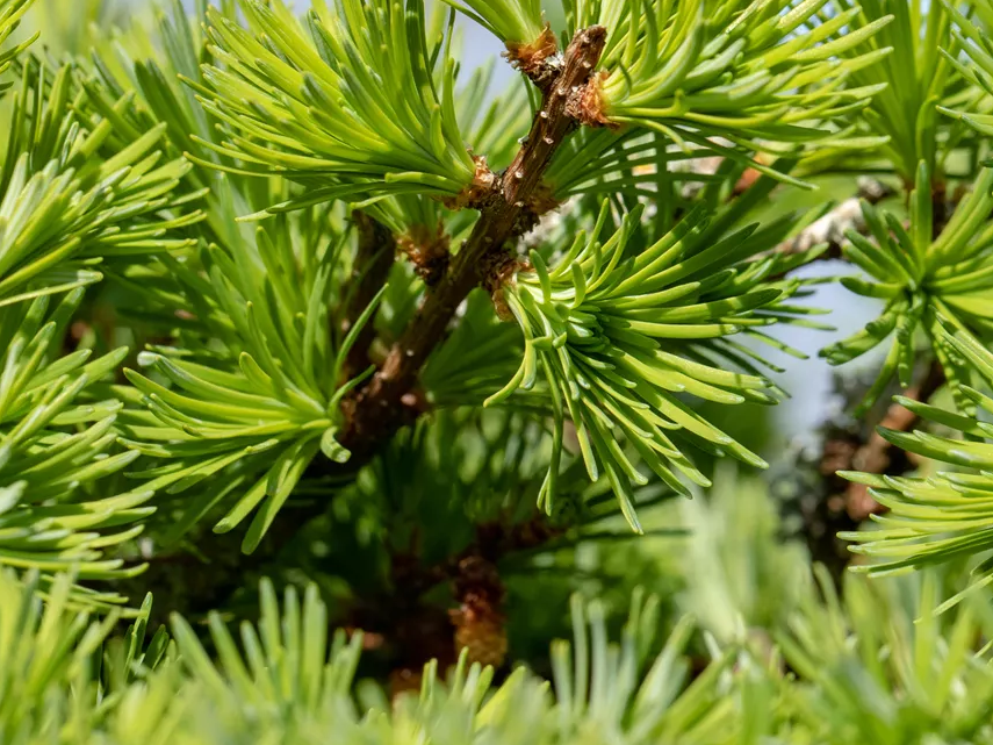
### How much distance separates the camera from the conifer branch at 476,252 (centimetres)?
~18.0 cm.

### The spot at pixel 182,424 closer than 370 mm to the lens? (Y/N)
Y.

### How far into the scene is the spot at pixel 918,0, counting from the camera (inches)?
~7.9 in.

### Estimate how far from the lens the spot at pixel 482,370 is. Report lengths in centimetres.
~19.4 cm.

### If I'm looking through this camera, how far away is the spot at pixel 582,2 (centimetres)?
~17.7 cm.

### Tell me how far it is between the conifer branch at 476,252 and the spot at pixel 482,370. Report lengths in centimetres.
~1.7 cm.

